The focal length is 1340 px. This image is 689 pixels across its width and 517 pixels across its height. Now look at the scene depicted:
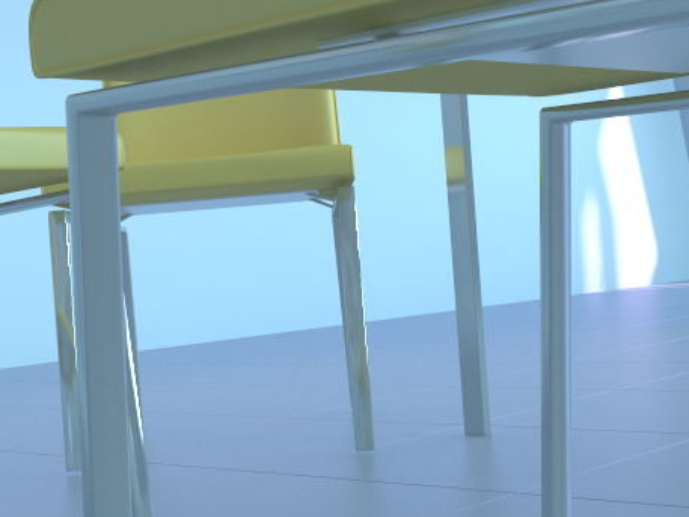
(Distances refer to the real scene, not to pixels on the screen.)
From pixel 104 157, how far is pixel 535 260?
4.96 metres

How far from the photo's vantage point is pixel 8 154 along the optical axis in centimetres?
113

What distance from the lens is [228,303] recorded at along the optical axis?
14.2 ft

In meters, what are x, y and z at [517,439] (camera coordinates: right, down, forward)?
(0.21, 0.23, 1.67)

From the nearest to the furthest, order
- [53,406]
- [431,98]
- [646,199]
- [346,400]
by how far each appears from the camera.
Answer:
[346,400]
[53,406]
[431,98]
[646,199]

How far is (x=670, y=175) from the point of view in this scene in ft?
20.8

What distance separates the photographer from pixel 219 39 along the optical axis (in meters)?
0.54

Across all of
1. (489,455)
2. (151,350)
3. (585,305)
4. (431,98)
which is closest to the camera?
(489,455)

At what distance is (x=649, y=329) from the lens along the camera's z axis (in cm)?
337

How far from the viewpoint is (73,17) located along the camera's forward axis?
0.60 meters

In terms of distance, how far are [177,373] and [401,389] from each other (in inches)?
35.2

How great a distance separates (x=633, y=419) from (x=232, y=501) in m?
0.63

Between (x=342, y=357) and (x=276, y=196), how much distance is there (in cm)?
142

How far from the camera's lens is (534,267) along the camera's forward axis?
5.49 m

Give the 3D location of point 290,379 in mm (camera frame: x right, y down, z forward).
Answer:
(-112, 248, 2733)

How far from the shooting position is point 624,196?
599cm

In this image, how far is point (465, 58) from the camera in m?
0.47

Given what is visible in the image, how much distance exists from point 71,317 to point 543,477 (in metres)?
0.90

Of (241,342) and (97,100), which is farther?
(241,342)

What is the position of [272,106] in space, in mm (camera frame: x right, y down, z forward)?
(-110, -228, 2023)

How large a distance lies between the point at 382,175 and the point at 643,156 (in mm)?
1777

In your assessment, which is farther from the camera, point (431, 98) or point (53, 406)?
point (431, 98)

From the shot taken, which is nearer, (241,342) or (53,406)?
(53,406)
